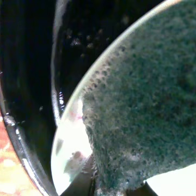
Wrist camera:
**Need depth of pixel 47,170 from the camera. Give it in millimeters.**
112 millimeters

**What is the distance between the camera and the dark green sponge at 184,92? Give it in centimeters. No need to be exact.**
10 centimeters

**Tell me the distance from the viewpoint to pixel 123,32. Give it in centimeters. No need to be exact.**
9 centimeters

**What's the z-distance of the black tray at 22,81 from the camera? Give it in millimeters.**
90 millimeters

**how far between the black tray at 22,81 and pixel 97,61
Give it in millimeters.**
39 millimeters

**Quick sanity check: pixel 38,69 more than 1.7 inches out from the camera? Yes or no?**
yes

